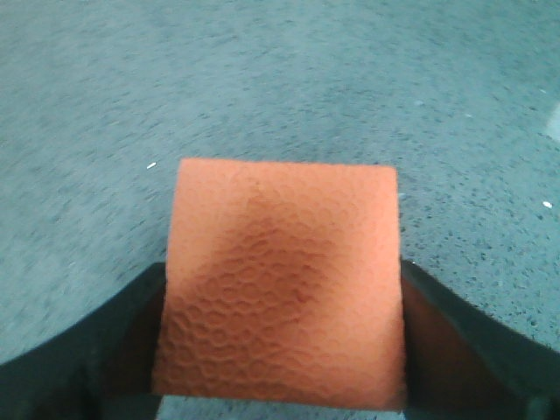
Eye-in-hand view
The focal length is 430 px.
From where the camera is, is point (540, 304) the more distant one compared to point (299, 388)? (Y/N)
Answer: Y
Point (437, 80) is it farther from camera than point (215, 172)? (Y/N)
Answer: Y
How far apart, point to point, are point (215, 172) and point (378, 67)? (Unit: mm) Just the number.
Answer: 190
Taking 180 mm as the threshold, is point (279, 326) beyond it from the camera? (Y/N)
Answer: N
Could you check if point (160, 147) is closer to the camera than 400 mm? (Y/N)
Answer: Y
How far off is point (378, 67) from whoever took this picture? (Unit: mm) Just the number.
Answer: 270
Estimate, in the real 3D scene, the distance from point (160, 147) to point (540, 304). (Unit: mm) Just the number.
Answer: 219
